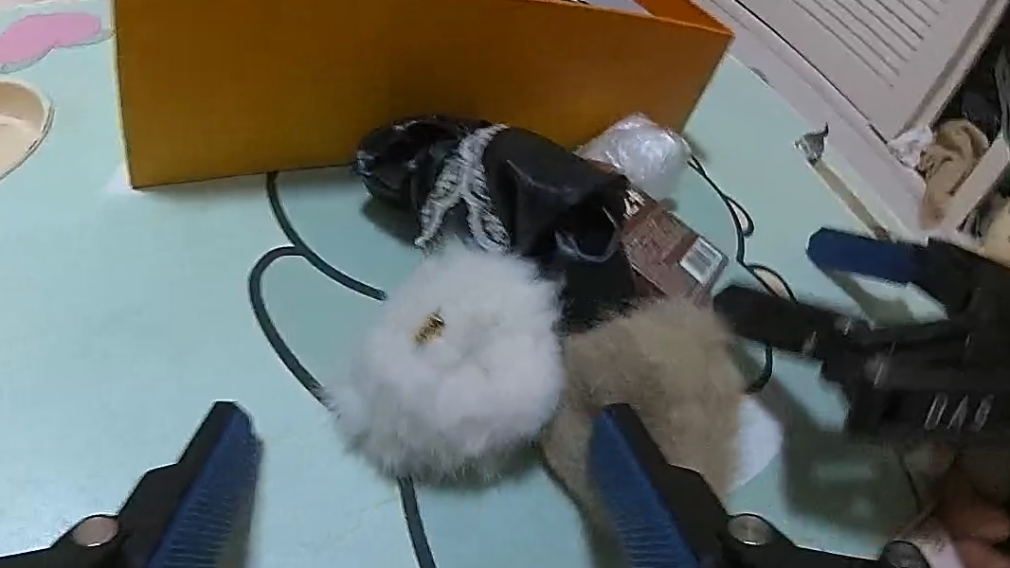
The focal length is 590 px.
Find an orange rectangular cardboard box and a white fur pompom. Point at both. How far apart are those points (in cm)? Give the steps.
Orange rectangular cardboard box: at (364, 16), depth ≈ 15.8 cm
White fur pompom: at (454, 383), depth ≈ 11.6 cm
Offset in the image plane ≈ 9.8 cm
Depth offset = 15.8 - 11.6 = 4.2 cm
Straight-line distance = √(offset in the image plane² + depth offset²) = √(9.8² + 4.2²) = 10.7 cm
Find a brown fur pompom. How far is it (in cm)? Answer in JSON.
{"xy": [658, 358], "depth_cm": 11.6}
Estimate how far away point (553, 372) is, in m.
0.122
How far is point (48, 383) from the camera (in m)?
0.119
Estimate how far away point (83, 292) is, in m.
0.138
